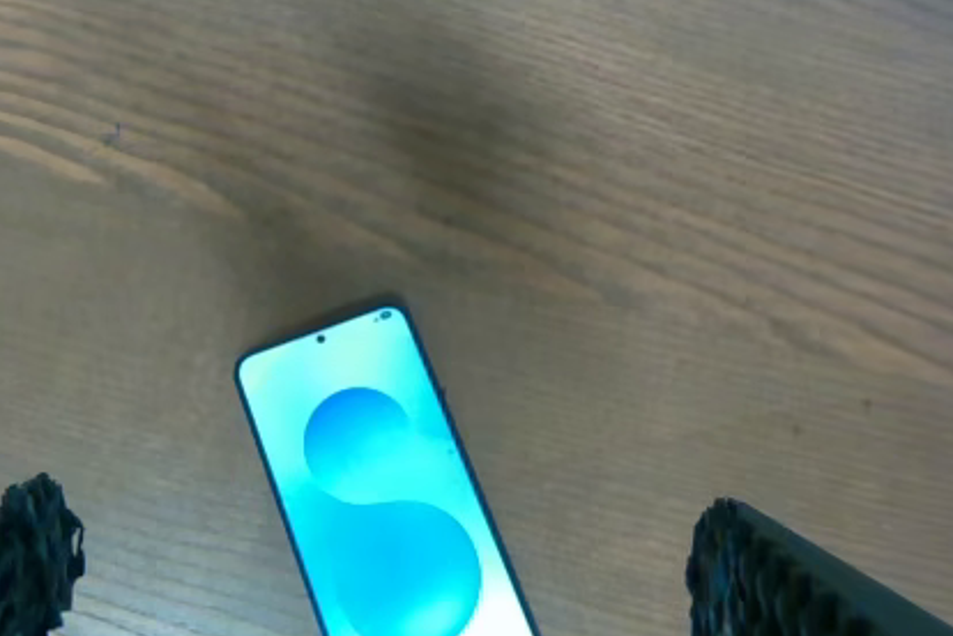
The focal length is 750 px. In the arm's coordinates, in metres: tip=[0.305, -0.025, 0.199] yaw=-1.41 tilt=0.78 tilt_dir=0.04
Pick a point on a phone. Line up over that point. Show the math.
Phone: at (431, 632)
Where the gripper would land: (311, 531)
Offset right in the picture ≈ 0.046 m
Offset up in the picture ≈ -0.035 m
Picture right, in the arm's axes = (cos(yaw), sin(yaw)) = (cos(-1.41), sin(-1.41)) = (0.160, -0.987)
Picture up, in the arm's axes = (-sin(yaw), cos(yaw)) = (0.987, 0.160)
Move = offset right · picture right + offset up · picture up = 0.046 · (0.160, -0.987) + (-0.035) · (0.987, 0.160) = (-0.027, -0.051) m
New position = tip + move = (0.305, -0.025) + (-0.027, -0.051) = (0.278, -0.076) m
Length of the move = √((-0.027)² + (-0.051)²) = 0.058 m
Lined up before moving (within 0.02 m)? 0.058 ≥ 0.02, so no
